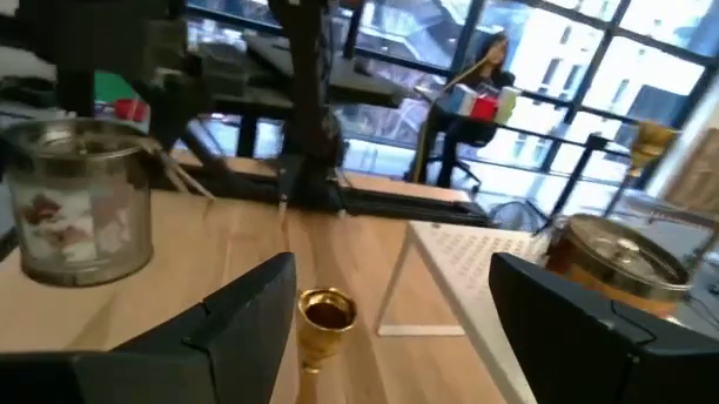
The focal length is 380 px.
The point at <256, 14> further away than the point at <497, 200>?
No.

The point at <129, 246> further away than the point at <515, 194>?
No.

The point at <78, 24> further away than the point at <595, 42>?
No.

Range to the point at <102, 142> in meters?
0.24

